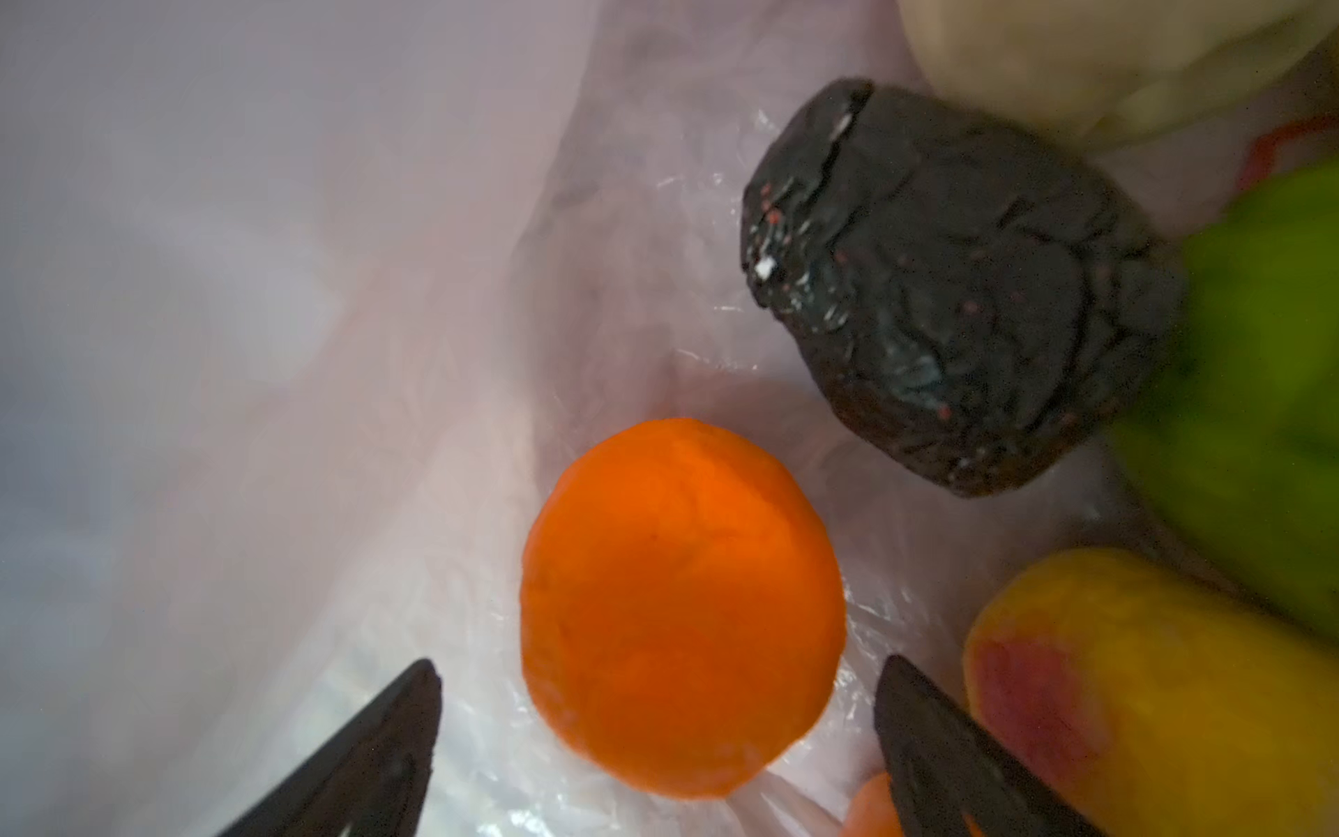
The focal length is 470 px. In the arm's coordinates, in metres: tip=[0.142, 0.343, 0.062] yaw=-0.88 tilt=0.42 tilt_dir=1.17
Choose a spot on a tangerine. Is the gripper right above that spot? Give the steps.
Tangerine: pixel (681, 607)
Where the gripper would land: (661, 683)
Gap right in the image: about 0.005 m
Gap up in the image: about 0.017 m
Image right, in the arm's axes = (cos(yaw), sin(yaw)) = (cos(-0.88), sin(-0.88)) = (0.637, -0.771)
Image up, in the arm's axes = (-sin(yaw), cos(yaw)) = (0.771, 0.637)
Move = gap right * image right + gap up * image up = 0.005 * (0.637, -0.771) + 0.017 * (0.771, 0.637) = (0.016, 0.007) m
Target = tip + move = (0.142, 0.343) + (0.016, 0.007) = (0.158, 0.350) m
Distance to move = sqrt(0.016^2 + 0.007^2) = 0.017 m
Lined up (within 0.02 m)? 0.017 < 0.02, so yes
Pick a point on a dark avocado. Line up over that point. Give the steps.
Dark avocado: pixel (955, 290)
Where the gripper would land: (661, 683)
Gap right in the image: about 0.047 m
Gap up in the image: about 0.070 m
Image right, in the arm's axes = (cos(yaw), sin(yaw)) = (cos(-0.88), sin(-0.88)) = (0.637, -0.771)
Image up, in the arm's axes = (-sin(yaw), cos(yaw)) = (0.771, 0.637)
Move = gap right * image right + gap up * image up = 0.047 * (0.637, -0.771) + 0.070 * (0.771, 0.637) = (0.084, 0.008) m
Target = tip + move = (0.142, 0.343) + (0.084, 0.008) = (0.226, 0.351) m
Distance to move = sqrt(0.084^2 + 0.008^2) = 0.084 m
Lined up before moving (within 0.02 m)? 0.084 >= 0.02, so no
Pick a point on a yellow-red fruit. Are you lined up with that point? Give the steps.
Yellow-red fruit: pixel (1159, 695)
Where the gripper would land: (661, 683)
Gap right in the image: about 0.082 m
Gap up in the image: about 0.011 m, after correcting for the viewing angle (in raw pixels, the point is below the landing spot)
Image right, in the arm's axes = (cos(yaw), sin(yaw)) = (cos(-0.88), sin(-0.88)) = (0.637, -0.771)
Image up, in the arm's axes = (-sin(yaw), cos(yaw)) = (0.771, 0.637)
Move = gap right * image right + gap up * image up = 0.082 * (0.637, -0.771) + 0.011 * (0.771, 0.637) = (0.061, -0.056) m
Target = tip + move = (0.142, 0.343) + (0.061, -0.056) = (0.203, 0.287) m
Distance to move = sqrt(0.061^2 + (-0.056)^2) = 0.083 m
Lined up (within 0.02 m)? 0.083 >= 0.02, so no
